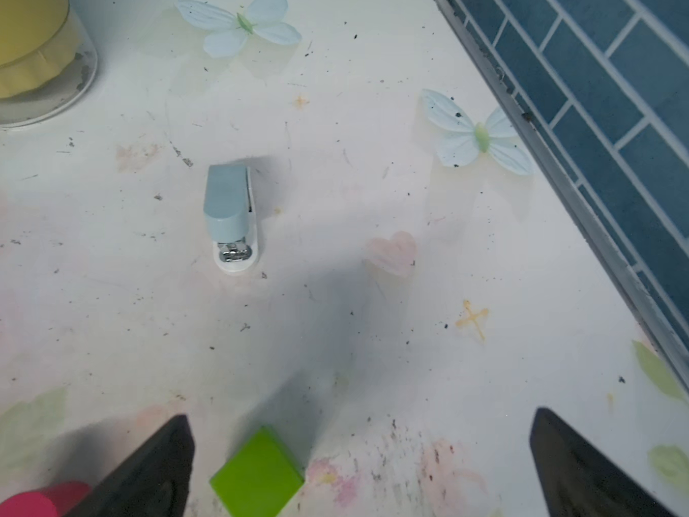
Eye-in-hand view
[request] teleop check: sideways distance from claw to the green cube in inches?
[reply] left 1.7 inches
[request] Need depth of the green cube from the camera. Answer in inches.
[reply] approximately 6.0 inches
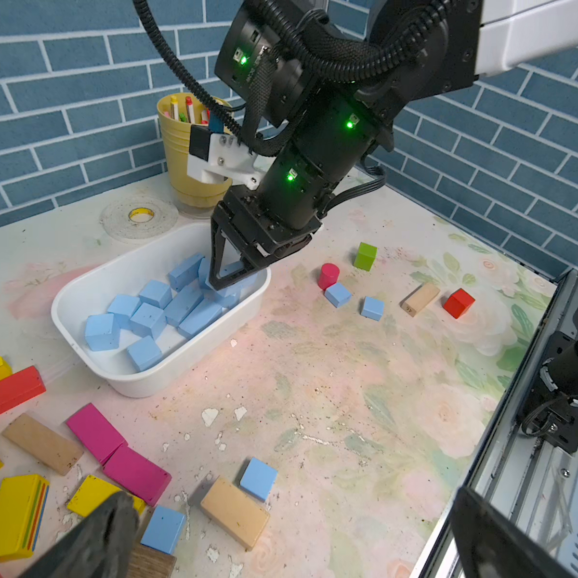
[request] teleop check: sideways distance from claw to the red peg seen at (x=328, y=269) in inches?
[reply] right 2.3 inches
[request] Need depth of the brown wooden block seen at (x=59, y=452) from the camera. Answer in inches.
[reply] approximately 12.5 inches
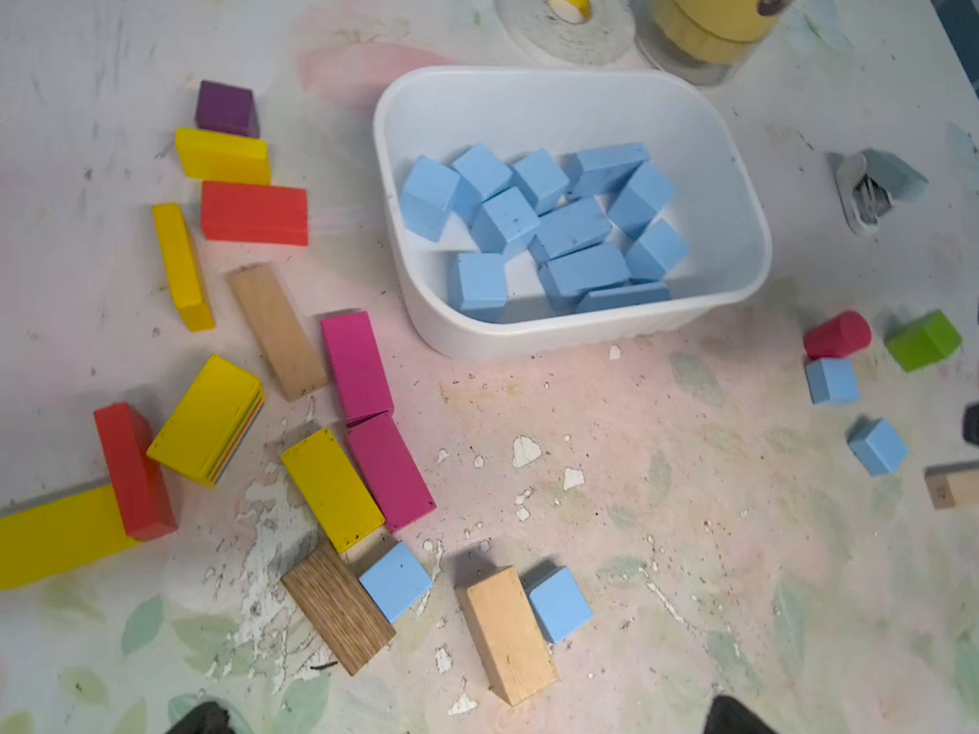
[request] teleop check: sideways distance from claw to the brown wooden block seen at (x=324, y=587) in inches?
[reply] left 2.8 inches
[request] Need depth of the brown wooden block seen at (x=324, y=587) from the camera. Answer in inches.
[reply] approximately 9.7 inches
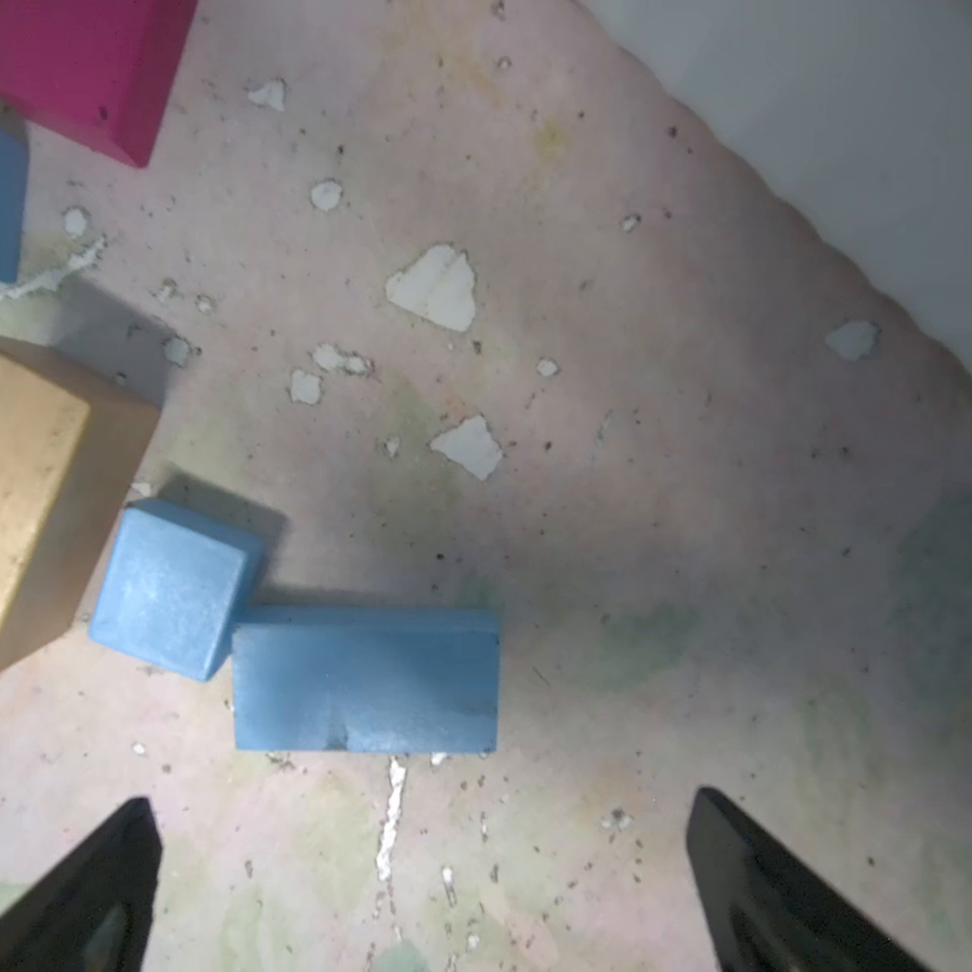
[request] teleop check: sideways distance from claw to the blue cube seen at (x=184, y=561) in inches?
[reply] left 2.0 inches
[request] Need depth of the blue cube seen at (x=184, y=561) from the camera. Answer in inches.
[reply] approximately 4.8 inches
